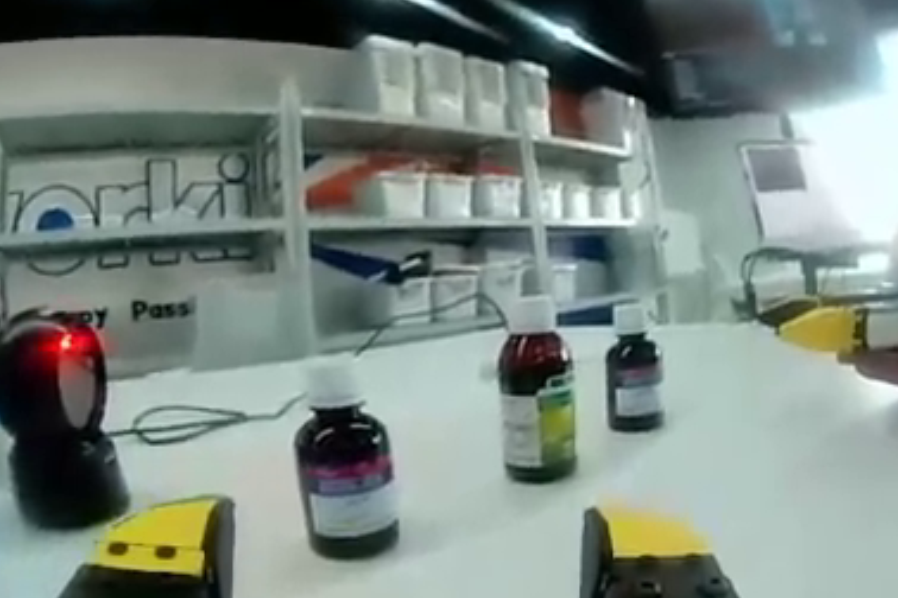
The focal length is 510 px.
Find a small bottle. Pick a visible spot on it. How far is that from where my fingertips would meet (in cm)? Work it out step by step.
Where the fingertips would meet: pixel (385, 499), depth ~ 12.4 cm
Small bottle: pixel (345, 473), depth ~ 22.0 cm
Forward = object depth - fingertip depth = 22.0 - 12.4 = 9.6 cm
Right of the fingertips ~ -2.0 cm
Down from the fingertips ~ 2.6 cm
Distance = sqrt(forward**2 + right**2 + down**2) = sqrt(9.6**2 + (-2.0)**2 + 2.6**2) = 10.1 cm
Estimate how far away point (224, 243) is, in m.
2.597
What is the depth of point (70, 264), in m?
2.155
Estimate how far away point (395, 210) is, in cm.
249.2
